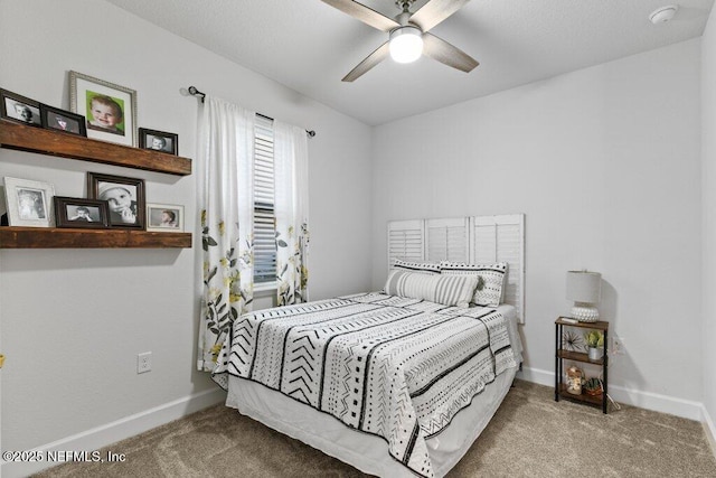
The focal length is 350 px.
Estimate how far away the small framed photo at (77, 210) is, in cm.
192.4
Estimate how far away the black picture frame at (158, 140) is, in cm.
229.1
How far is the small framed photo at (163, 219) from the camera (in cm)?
231.2
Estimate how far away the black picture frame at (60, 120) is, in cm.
186.8
